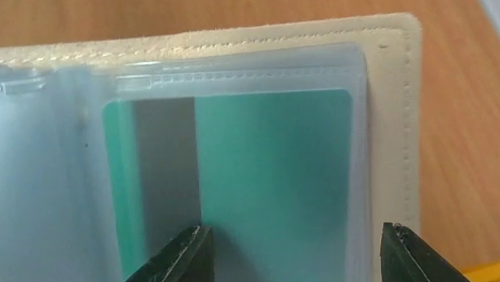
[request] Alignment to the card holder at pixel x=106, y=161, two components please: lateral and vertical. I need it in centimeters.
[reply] Shift 4.2 cm left and 1.9 cm up.
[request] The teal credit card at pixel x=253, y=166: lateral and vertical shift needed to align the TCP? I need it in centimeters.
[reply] Jog 1.0 cm left and 1.9 cm up.
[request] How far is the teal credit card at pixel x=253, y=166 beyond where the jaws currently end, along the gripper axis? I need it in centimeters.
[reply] 0.6 cm along the approach axis.
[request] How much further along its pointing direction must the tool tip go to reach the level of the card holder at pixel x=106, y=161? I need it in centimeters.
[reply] The card holder at pixel x=106, y=161: 0.6 cm.
